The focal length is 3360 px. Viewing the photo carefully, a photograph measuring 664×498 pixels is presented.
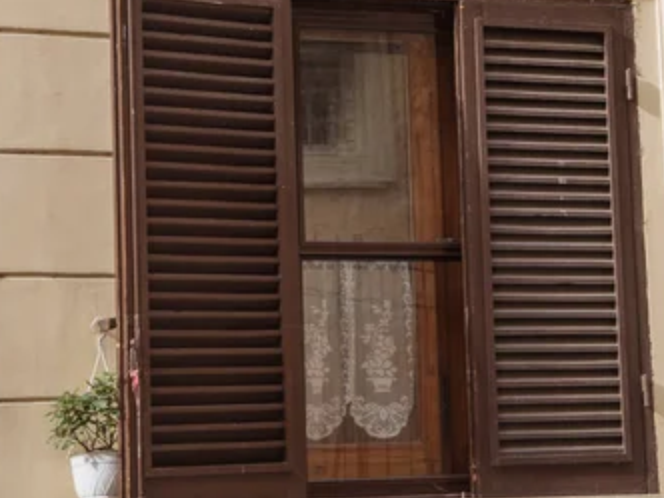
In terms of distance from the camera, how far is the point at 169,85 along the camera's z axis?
10262 millimetres

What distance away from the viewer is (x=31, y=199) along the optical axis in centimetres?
1033

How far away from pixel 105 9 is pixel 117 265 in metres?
1.10

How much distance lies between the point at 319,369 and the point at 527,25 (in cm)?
136

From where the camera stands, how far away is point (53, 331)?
10.3 meters

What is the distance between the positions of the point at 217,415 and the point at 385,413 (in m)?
1.08

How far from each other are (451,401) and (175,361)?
142 cm

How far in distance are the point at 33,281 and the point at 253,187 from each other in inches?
28.9

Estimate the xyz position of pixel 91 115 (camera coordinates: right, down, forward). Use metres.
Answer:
(-0.75, -0.42, 10.51)

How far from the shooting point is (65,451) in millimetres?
10195

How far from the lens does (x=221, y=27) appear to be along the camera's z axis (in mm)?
10445

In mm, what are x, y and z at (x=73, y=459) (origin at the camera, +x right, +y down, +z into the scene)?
(-769, 623, 9994)

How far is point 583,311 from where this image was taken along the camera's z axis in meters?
11.1

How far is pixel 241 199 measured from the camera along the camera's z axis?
10.3 m

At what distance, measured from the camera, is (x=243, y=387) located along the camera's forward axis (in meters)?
10.2

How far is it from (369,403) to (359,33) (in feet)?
4.18

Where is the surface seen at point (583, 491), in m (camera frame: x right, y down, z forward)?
(0.82, 0.79, 10.95)

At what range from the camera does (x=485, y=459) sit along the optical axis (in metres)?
10.8
